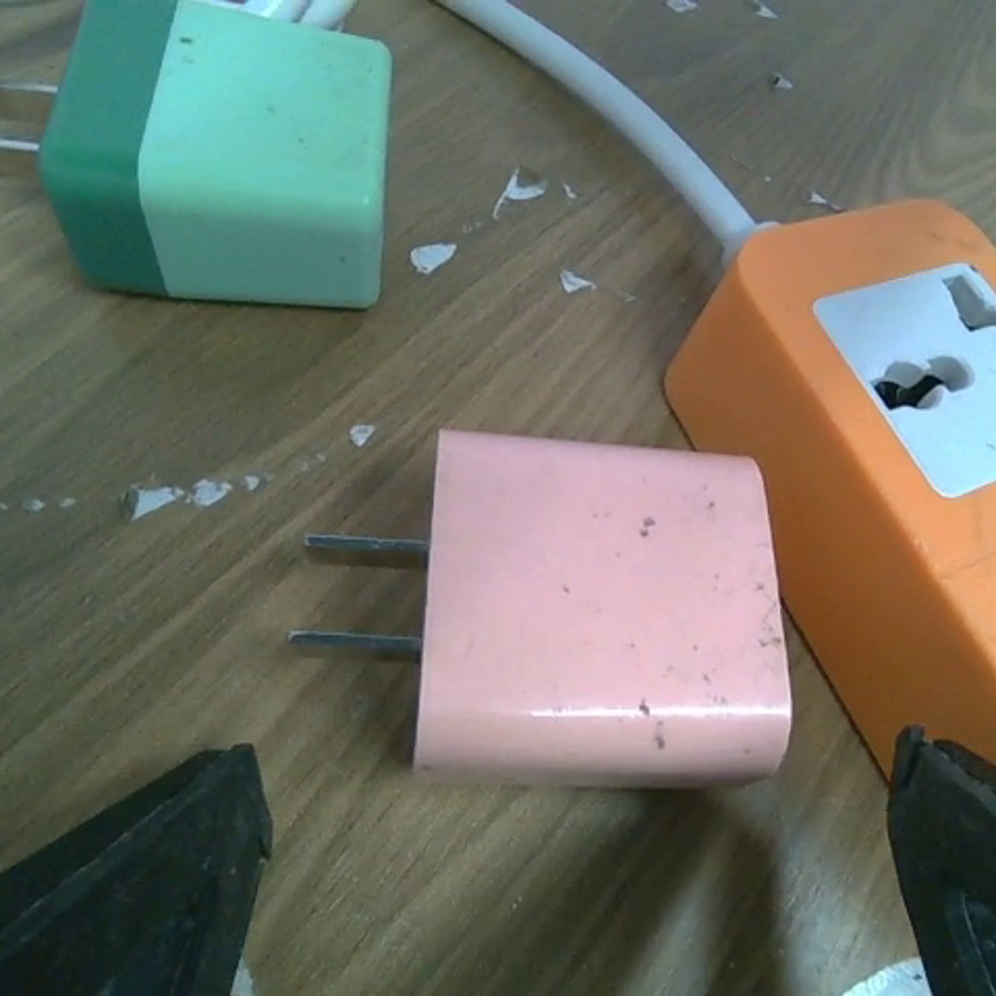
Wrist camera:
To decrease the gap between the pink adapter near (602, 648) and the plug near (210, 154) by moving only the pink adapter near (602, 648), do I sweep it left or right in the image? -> Left.
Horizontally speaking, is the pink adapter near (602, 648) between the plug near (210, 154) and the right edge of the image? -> Yes.
